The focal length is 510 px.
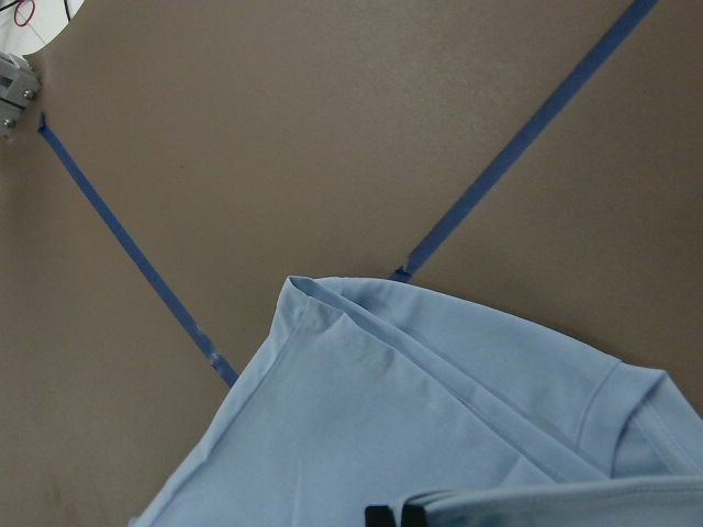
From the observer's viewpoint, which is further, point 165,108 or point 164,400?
point 165,108

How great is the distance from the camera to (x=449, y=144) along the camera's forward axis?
29.5 centimetres

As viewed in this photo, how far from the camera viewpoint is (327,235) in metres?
0.316

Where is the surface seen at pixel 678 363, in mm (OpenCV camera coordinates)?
(150, 47, 234)

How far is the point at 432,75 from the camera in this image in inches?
12.07

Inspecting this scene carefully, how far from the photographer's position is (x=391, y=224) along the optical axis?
301mm

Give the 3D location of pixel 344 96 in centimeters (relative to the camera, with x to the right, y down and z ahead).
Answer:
(-0.6, -10.8, 32.9)

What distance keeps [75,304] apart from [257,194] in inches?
7.24

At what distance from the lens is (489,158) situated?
284mm

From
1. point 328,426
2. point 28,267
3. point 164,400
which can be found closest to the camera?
point 328,426

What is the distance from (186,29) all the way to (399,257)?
26.1 centimetres

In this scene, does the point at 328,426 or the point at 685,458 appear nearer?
the point at 685,458

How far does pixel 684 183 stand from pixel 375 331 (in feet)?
0.569

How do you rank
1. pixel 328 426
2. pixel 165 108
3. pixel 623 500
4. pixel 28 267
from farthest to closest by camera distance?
pixel 28 267 → pixel 165 108 → pixel 328 426 → pixel 623 500

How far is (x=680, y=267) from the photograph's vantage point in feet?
0.787

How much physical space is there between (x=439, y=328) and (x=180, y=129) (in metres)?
0.248

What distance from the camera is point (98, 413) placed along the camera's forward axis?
0.374 meters

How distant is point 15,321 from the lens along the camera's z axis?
42.9cm

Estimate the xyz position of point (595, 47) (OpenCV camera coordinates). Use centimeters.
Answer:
(12.9, -11.4, 27.0)

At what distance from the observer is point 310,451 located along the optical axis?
11.75 inches

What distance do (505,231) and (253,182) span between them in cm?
17.1

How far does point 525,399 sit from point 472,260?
0.252 feet
